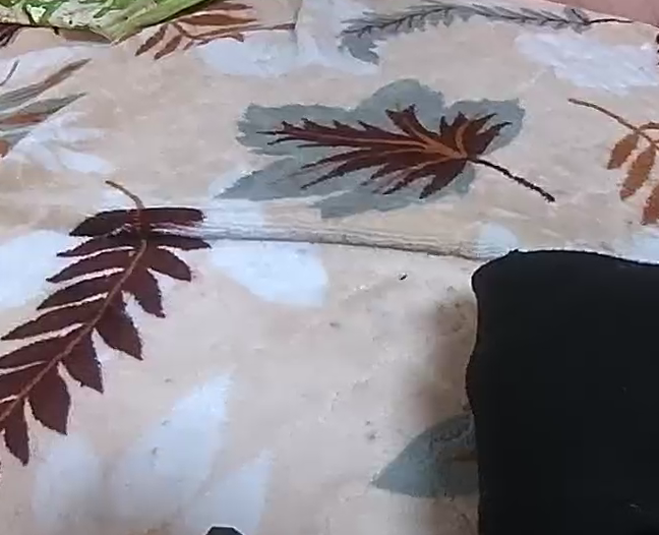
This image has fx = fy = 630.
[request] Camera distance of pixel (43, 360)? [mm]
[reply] 209 mm.
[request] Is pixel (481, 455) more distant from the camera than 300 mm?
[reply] No.
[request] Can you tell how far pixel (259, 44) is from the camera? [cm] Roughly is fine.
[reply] 38 cm.
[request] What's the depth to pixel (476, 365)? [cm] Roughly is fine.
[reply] 16 cm.
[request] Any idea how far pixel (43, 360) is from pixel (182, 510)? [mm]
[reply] 82 mm.
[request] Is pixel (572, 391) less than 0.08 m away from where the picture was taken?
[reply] No.
